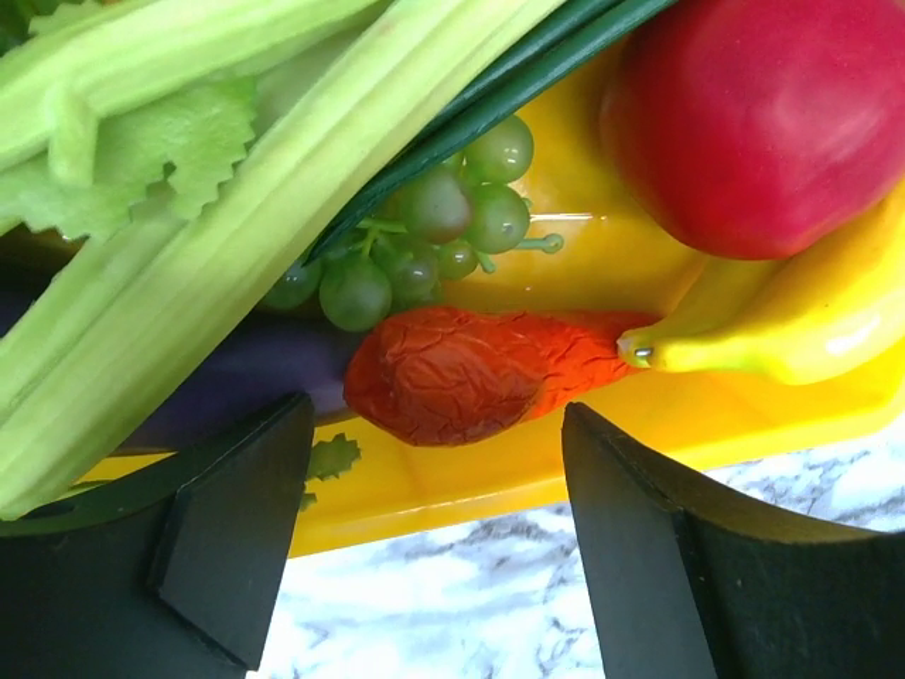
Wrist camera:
The purple aubergine at (275, 357) sits 0.04 m from the gripper's fingertips.
Measured against the claw, the yellow tray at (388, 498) lies left.
The off-center distance of the banana at (827, 310) from the gripper centerline is 0.10 m right.
